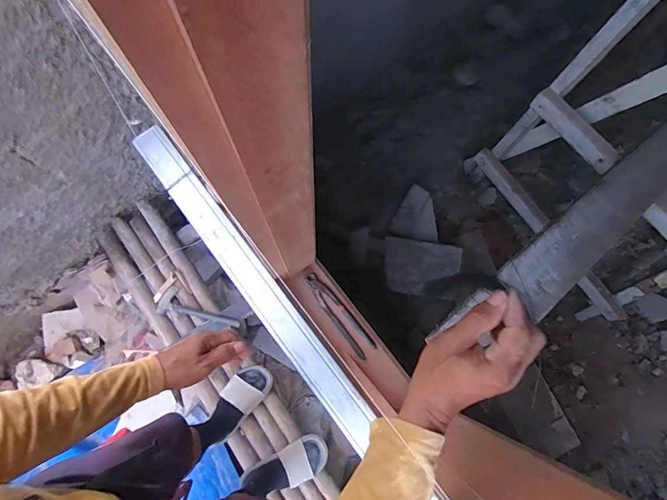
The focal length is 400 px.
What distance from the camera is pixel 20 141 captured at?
864 millimetres

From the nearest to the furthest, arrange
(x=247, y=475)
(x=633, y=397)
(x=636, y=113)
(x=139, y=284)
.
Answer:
(x=247, y=475) → (x=139, y=284) → (x=633, y=397) → (x=636, y=113)

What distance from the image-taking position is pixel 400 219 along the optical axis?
1.472 m

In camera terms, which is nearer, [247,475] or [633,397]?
[247,475]

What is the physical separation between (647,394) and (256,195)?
1.674 meters

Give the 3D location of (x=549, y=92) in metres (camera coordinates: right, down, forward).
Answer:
(0.552, -0.403, 1.016)

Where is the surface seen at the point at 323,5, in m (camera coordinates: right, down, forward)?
(-0.036, -0.868, 1.410)

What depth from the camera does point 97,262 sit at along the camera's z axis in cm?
135.1

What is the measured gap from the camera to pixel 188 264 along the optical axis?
4.138 ft

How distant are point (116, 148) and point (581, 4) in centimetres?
188.2

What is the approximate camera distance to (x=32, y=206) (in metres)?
1.052

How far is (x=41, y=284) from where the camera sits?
134.6 centimetres

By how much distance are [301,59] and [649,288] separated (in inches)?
49.67

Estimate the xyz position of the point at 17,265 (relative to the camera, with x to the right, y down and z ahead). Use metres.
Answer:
(-0.957, 0.047, 1.202)

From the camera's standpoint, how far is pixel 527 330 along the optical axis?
1.028ft

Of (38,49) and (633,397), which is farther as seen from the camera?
(633,397)

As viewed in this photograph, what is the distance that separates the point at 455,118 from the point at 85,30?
130.4cm

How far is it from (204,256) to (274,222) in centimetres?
103.6

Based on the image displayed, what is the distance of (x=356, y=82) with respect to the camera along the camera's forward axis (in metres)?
1.613

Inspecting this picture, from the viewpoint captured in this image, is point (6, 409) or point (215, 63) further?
point (6, 409)

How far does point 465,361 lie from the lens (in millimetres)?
325

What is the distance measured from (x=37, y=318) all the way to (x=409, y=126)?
1634mm

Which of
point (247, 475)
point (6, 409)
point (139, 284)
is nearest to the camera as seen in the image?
point (6, 409)
